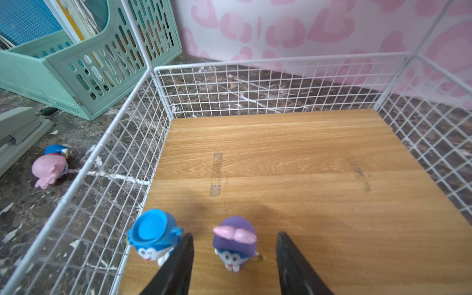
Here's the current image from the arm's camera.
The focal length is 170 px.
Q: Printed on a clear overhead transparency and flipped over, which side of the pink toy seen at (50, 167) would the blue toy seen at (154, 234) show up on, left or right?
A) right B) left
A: B)
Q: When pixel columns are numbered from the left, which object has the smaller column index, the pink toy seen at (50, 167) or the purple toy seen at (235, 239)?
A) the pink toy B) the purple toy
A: A)
